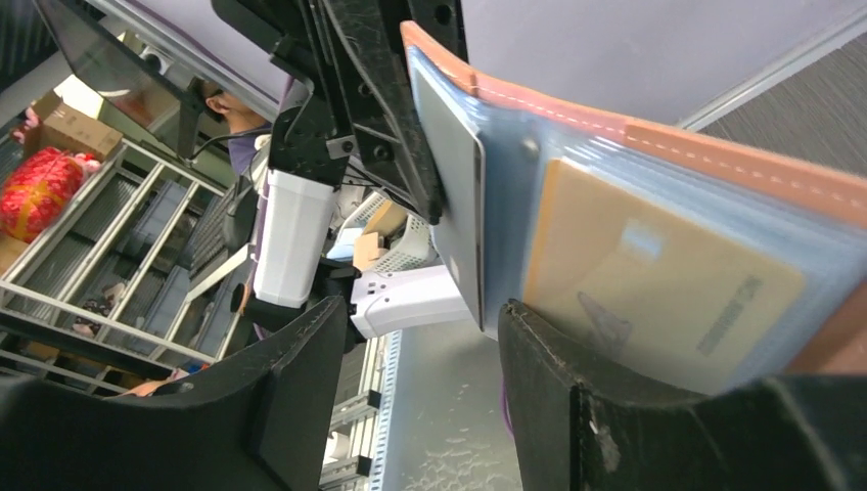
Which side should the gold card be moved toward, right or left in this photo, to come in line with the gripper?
left

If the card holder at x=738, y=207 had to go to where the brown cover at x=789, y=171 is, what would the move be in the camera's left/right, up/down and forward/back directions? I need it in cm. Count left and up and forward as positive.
-0.4, +0.5, -0.7

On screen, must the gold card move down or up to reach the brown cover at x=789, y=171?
up

